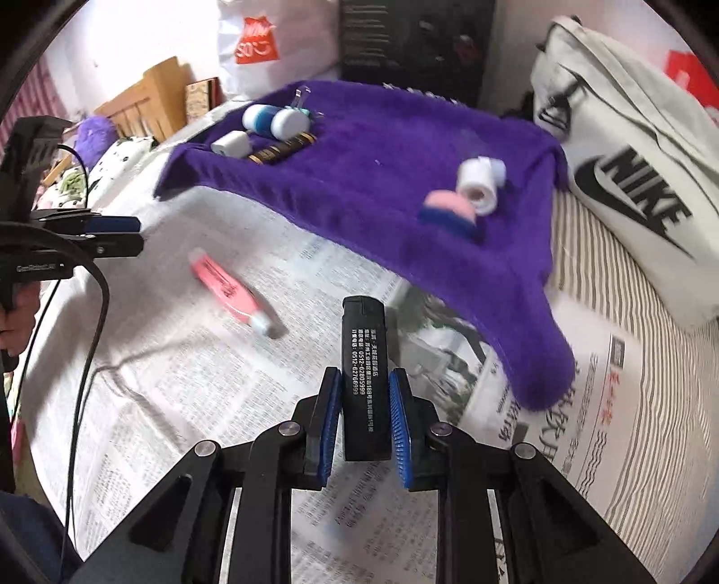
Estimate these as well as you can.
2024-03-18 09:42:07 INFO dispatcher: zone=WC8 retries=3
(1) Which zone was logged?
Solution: WC8
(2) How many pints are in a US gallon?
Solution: There are 8 US pints in a US gallon.
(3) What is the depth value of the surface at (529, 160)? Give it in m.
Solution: 0.194 m
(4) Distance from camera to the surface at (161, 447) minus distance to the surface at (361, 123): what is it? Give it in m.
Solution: -0.153 m
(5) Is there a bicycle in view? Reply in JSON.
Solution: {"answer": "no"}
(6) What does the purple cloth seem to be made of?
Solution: It seems to be made of a soft, plush fabric, like a microfibre towel.
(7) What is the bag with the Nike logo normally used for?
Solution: Carrying belongings
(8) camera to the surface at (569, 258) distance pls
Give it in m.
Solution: 0.170 m
